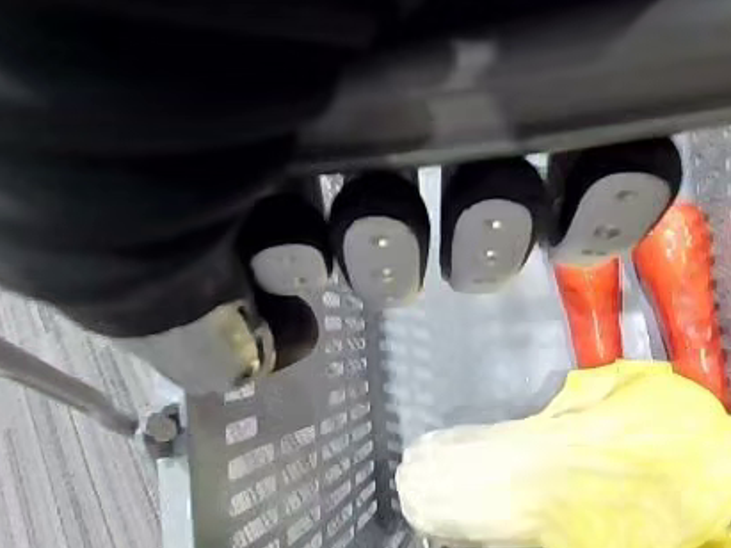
**Question:** What is the depth value of the spot at (342, 386)?
**Answer:** Approximately 32 centimeters

**Question:** Tell me how far into the scene the spot at (319, 120) sits, measured from the camera.
**Answer:** Approximately 7 centimeters

**Question:** Which has the larger distance to the camera, the spot at (237, 294) or the spot at (546, 45)?
**Answer:** The spot at (237, 294)

**Question:** Is the separation between the spot at (639, 193) and the camera under 6.3 centimeters? Yes or no?
**Answer:** No

**Question:** Give me the depth of the spot at (516, 63).
**Answer:** Approximately 7 centimeters

